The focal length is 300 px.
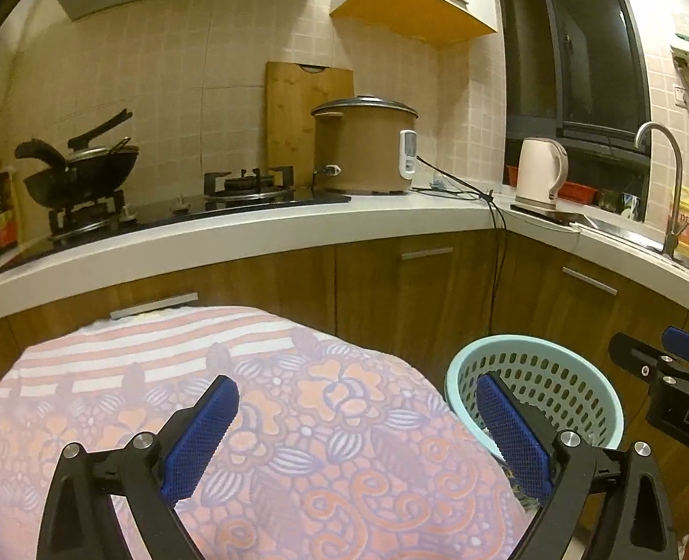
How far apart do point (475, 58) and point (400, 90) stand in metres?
0.369

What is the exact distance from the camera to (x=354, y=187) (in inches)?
26.09

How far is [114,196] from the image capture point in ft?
1.673

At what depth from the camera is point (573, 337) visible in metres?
0.518

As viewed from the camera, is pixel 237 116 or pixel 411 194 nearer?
pixel 411 194

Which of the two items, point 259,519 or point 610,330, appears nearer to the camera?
point 259,519

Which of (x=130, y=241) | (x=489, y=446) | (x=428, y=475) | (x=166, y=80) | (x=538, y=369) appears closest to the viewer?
(x=428, y=475)

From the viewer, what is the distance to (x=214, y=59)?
0.688 m

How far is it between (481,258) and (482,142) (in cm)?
69.9

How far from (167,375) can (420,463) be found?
0.248 metres

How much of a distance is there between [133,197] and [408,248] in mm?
823

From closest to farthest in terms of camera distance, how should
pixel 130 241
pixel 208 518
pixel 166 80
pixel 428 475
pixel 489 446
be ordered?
pixel 208 518 → pixel 428 475 → pixel 489 446 → pixel 130 241 → pixel 166 80

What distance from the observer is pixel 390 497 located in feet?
0.516

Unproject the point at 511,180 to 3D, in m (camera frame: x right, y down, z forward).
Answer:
(0.724, -0.444, 1.109)

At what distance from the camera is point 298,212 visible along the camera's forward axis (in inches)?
17.58

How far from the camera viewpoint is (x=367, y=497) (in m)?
0.157

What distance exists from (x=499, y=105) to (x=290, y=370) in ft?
4.474

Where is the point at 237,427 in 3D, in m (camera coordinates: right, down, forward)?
(-0.086, 0.115, 0.204)

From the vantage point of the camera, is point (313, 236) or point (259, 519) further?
point (313, 236)

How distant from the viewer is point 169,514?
4.0cm

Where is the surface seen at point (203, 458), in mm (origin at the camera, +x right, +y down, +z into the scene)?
(-45, 55, 74)

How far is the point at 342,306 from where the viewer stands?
0.531 metres

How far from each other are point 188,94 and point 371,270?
795 millimetres
